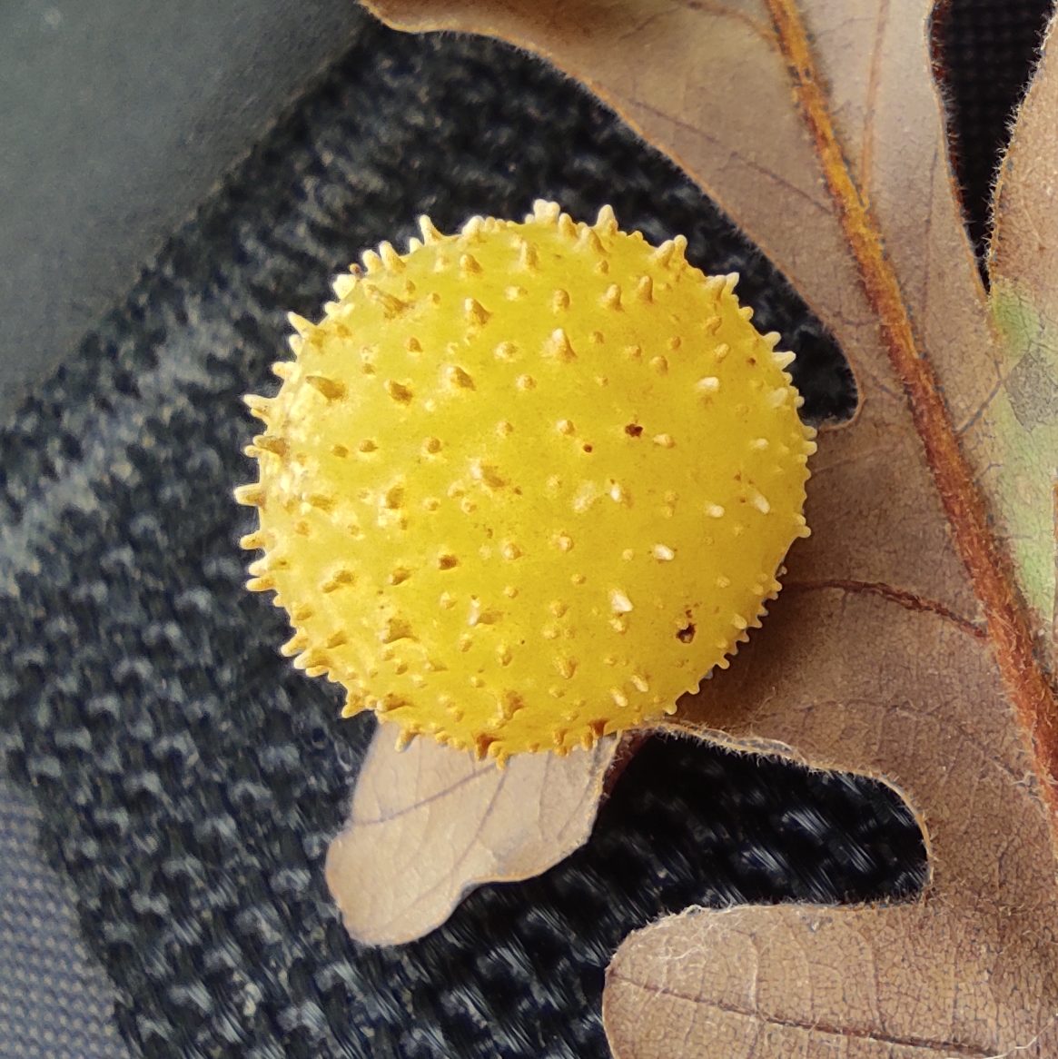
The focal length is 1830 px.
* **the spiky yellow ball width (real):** 1.9 cm
